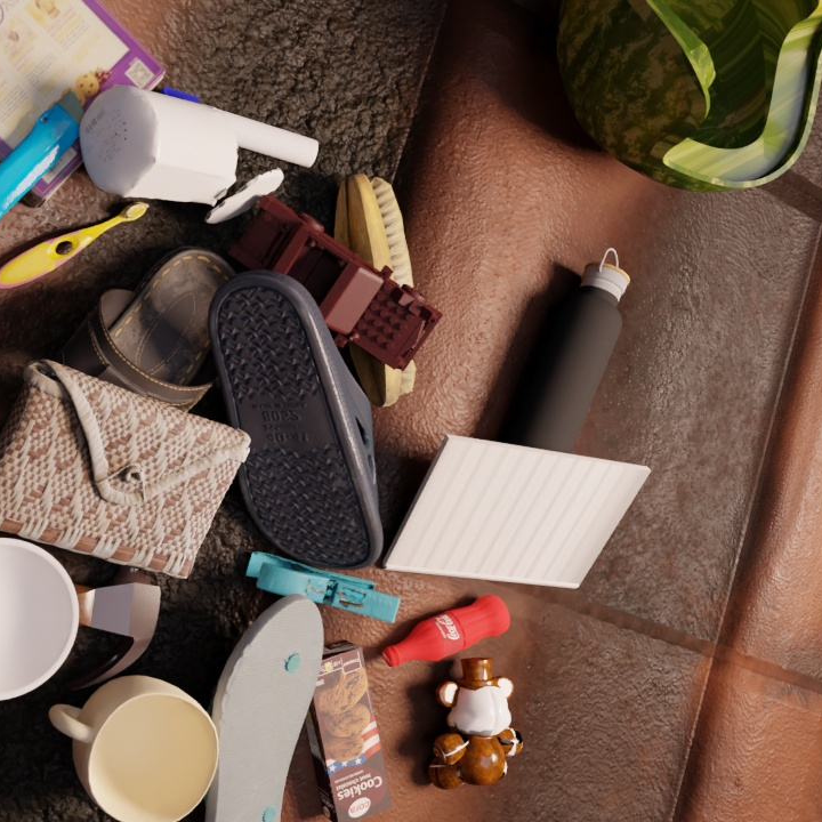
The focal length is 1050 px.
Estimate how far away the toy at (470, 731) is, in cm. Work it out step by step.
Opposite edges: (475, 657), (475, 785)
Physical span across the line of sight ≈ 11.3 cm
Apparent span = 785 − 657 = 128 px
Distance = focal length × physical span / apparent span = 1050 × 11.3 / 128 = 92.7 cm
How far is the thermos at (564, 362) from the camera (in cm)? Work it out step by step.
Opposite edges: (614, 250), (533, 447)
Physical span across the line of sight ≈ 19.6 cm
Apparent span = √((614 − 533)² + (447 − 250)²) = 213 px
Distance = focal length × physical span / apparent span = 1050 × 19.6 / 213 = 96.6 cm
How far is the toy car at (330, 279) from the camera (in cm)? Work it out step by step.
Opposite edges: (247, 229), (421, 347)
Physical span across the line of sight ≈ 16.5 cm
Apparent span = √((421 − 247)² + (347 − 229)²) = 210 px
Distance = focal length × physical span / apparent span = 1050 × 16.5 / 210 = 82.5 cm
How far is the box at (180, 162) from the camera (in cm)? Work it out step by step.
Opposite edges: (92, 101), (308, 165)
Physical span across the line of sight ≈ 17.1 cm
Apparent span = √((308 − 92)² + (165 − 101)²) = 225 px
Distance = focal length × physical span / apparent span = 1050 × 17.1 / 225 = 79.8 cm
